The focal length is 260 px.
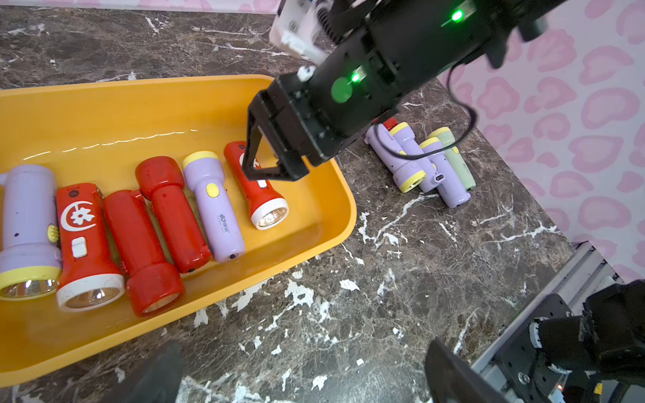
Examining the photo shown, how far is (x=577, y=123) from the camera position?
55.5 centimetres

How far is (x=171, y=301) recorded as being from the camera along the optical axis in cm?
23.4

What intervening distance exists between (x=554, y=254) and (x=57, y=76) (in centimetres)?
85.8

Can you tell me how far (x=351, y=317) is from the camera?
12.45 inches

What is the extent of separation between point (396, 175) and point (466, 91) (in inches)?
16.37

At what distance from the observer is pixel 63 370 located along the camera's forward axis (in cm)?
19.9

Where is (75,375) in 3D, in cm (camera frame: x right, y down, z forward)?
(-21.5, 14.2, 20.1)

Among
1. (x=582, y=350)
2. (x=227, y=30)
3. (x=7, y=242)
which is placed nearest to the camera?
(x=7, y=242)

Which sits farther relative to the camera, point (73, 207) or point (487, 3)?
point (73, 207)

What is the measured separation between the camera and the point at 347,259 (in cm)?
35.2

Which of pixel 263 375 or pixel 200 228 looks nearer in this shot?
pixel 263 375

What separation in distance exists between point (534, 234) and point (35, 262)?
726 millimetres

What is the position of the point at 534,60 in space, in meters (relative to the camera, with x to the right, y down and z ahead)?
(0.440, -0.275, 0.580)

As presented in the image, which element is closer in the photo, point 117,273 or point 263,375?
point 117,273

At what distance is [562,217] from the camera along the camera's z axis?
60.4 cm

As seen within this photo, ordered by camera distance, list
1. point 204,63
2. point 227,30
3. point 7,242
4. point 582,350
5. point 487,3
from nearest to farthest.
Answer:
point 487,3
point 7,242
point 582,350
point 204,63
point 227,30

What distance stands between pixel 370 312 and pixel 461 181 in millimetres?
281

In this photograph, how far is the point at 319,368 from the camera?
0.276m

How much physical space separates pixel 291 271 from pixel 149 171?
0.192 meters

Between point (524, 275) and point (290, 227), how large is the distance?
41.6cm

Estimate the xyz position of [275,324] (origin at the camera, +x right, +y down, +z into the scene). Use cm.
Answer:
(-5.4, 12.9, 28.0)

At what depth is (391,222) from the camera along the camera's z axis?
1.350 feet

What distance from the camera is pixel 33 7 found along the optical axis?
1.162 feet
